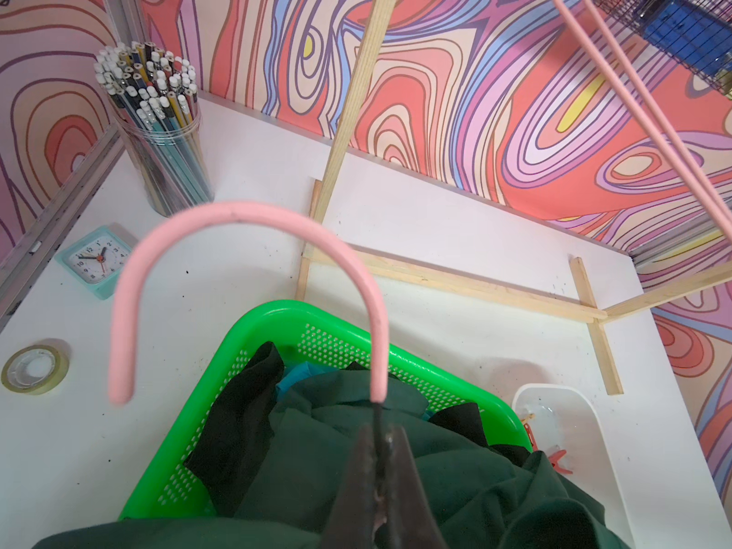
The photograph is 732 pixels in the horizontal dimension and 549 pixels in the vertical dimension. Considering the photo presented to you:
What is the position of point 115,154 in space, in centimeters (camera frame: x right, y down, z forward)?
(-36.8, -16.5, 45.9)

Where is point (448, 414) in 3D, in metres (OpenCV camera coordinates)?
(0.102, 0.161, 0.375)

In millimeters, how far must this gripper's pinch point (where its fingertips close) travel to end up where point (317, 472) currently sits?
188

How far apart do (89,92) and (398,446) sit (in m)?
0.63

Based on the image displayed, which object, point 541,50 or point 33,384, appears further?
point 541,50

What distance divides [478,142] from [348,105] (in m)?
0.45

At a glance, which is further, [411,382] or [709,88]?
[709,88]

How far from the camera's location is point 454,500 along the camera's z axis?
0.27m

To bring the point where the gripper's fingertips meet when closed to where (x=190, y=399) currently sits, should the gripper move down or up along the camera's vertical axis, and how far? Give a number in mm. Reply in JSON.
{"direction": "down", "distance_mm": 55}

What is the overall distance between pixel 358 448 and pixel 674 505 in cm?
75.2

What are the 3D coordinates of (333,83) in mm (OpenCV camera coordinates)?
(-56, -318, 545)

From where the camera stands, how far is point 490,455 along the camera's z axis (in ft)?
1.00

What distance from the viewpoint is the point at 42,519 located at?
28.9 centimetres

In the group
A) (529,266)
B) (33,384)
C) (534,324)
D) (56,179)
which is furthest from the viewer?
(529,266)

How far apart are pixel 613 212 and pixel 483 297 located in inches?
17.89

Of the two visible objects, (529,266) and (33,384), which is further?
(529,266)

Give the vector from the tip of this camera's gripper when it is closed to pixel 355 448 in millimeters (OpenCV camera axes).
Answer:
(-5, -6, -13)

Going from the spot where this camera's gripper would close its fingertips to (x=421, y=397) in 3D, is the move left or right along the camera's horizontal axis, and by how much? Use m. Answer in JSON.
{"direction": "right", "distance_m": 0.061}

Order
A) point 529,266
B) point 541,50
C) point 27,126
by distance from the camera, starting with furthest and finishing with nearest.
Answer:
point 529,266
point 541,50
point 27,126

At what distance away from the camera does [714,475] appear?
1.967 feet

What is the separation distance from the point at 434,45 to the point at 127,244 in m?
0.52

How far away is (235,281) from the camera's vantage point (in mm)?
432

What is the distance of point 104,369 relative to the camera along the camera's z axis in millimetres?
347

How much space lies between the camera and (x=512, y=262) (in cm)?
63.3

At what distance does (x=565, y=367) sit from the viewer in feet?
1.85

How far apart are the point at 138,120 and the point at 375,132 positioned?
412 mm

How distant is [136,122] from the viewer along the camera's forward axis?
1.008 ft
